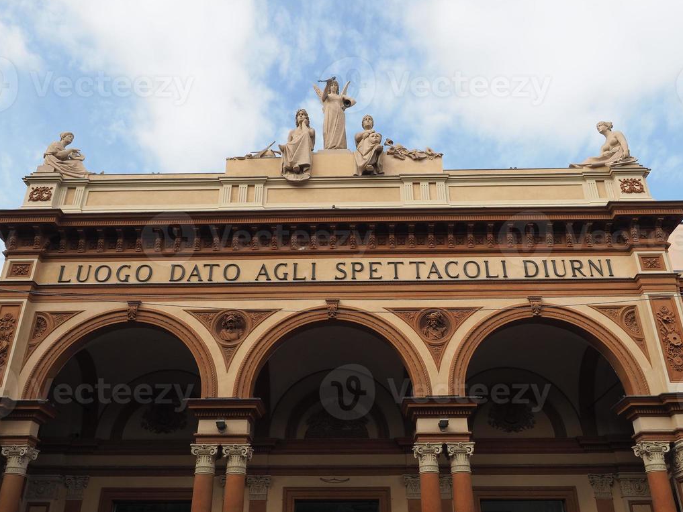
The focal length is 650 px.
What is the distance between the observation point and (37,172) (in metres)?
16.0

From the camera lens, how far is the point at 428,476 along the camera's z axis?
12717 mm

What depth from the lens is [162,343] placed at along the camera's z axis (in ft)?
54.1

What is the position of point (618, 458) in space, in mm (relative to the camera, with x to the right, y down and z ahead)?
(6802, 4987, 16094)

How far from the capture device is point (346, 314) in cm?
1424

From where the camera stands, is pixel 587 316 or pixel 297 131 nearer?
pixel 587 316

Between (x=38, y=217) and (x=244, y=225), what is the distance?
15.4 ft

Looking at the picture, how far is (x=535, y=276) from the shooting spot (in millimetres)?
14562

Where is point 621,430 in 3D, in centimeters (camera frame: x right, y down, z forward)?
(703, 438, 1644)

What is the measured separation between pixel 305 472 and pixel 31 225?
28.9ft

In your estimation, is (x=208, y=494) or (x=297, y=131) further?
(x=297, y=131)

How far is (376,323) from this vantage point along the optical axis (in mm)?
14112

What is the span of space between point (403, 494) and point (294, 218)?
23.7ft

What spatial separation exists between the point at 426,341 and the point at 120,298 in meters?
6.81

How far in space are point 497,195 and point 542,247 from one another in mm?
1776

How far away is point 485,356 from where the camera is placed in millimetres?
16923

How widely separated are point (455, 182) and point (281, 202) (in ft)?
14.0

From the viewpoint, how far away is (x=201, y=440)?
13.1 meters

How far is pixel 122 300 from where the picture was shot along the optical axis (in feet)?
47.7

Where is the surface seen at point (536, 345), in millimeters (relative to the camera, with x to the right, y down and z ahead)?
(4900, 2264, 16477)
